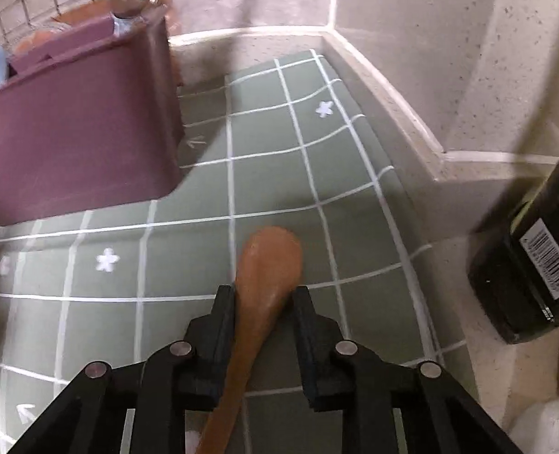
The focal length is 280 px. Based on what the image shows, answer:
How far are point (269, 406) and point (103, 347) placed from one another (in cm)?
8.5

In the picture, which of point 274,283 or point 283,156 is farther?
point 283,156

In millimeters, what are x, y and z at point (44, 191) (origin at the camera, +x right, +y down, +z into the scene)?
(-150, -22, 135)

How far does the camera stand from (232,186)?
0.172 m

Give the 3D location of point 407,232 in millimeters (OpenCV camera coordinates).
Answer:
(64, 3, 132)

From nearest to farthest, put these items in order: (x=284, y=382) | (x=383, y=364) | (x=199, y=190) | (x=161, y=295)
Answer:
(x=383, y=364) → (x=284, y=382) → (x=161, y=295) → (x=199, y=190)

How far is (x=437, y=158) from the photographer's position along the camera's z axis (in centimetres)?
11.8

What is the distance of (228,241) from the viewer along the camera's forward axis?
149 millimetres

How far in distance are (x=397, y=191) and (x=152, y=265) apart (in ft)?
0.443

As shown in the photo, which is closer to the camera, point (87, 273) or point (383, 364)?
point (383, 364)

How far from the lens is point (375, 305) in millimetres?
126

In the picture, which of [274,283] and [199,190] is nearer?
[274,283]

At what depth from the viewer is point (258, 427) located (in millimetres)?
98

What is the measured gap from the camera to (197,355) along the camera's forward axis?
0.076m

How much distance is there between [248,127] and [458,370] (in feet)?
0.662

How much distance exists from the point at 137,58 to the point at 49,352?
15.6cm

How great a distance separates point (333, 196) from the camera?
0.521 feet

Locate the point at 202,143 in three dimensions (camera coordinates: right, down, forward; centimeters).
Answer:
(-5.6, -6.1, 19.6)

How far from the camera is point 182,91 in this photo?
0.780 feet

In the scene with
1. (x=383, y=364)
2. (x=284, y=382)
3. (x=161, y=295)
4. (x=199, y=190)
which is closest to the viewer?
(x=383, y=364)

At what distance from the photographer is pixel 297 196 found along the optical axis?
164 mm

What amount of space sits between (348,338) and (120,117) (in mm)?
150

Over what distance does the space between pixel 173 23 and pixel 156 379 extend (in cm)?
27.5
